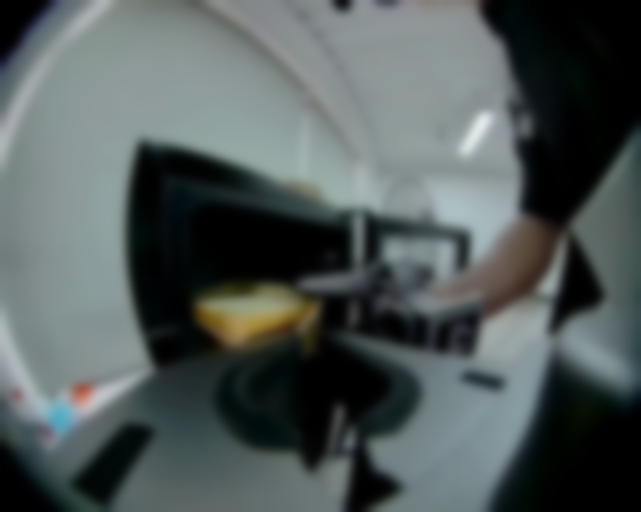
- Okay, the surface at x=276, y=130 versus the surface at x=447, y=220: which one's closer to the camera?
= surface at x=276, y=130
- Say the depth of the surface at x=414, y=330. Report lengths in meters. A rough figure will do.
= 0.11
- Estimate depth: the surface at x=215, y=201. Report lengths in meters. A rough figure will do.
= 0.09
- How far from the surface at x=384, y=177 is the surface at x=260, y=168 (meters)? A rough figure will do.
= 3.30
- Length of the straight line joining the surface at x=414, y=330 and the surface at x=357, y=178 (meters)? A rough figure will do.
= 3.05
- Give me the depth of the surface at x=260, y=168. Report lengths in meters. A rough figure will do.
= 0.88
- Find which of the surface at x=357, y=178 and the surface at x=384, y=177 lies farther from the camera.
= surface at x=384, y=177
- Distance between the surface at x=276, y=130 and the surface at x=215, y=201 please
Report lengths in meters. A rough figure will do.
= 1.23
